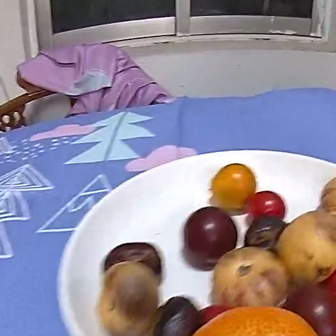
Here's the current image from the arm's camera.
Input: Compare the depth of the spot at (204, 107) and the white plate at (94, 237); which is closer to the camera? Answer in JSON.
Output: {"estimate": "white plate at (94, 237)"}
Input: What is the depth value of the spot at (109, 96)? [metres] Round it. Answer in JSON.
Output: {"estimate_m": 1.03}
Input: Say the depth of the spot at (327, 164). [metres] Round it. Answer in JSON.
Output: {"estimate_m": 0.31}
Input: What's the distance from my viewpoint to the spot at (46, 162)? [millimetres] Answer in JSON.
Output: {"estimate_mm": 441}
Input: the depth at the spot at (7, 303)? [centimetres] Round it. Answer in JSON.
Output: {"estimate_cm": 25}
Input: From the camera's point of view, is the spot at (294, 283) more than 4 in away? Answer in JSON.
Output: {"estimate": true}
